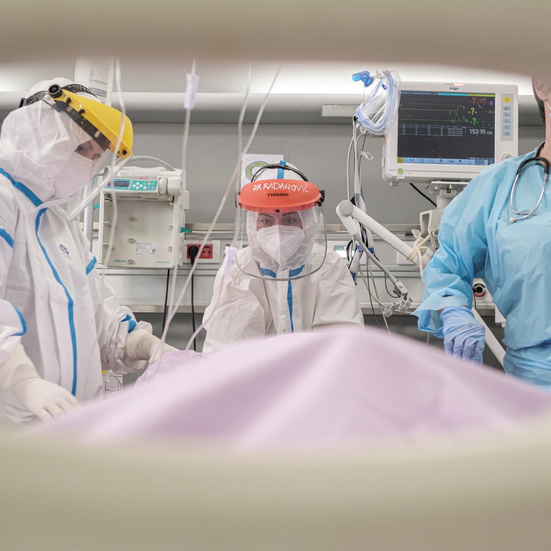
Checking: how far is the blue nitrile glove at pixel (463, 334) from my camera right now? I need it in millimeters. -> Roughly 1877 mm from the viewpoint.
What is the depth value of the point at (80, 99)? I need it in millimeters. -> Somewhere near 1555 mm.
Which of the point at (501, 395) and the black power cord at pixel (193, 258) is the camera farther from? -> The farther one is the black power cord at pixel (193, 258).
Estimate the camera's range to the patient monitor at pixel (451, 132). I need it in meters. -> 2.481 m.
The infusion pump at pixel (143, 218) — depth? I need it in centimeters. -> About 247.9 cm.
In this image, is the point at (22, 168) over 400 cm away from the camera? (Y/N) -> N
